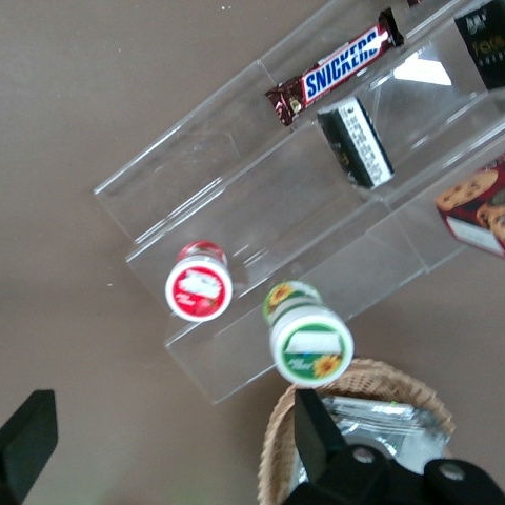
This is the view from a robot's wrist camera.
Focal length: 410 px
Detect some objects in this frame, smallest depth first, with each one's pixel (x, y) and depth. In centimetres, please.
1. white sunflower-label bottle: [310, 345], 27.8 cm
2. Snickers candy bar: [349, 132], 32.9 cm
3. red and white bottle: [199, 287], 33.6 cm
4. Snickers candy bar: [294, 96], 41.8 cm
5. silver plastic packet: [412, 437], 47.8 cm
6. clear plastic container: [186, 166], 48.0 cm
7. brown wicker basket: [365, 378], 49.9 cm

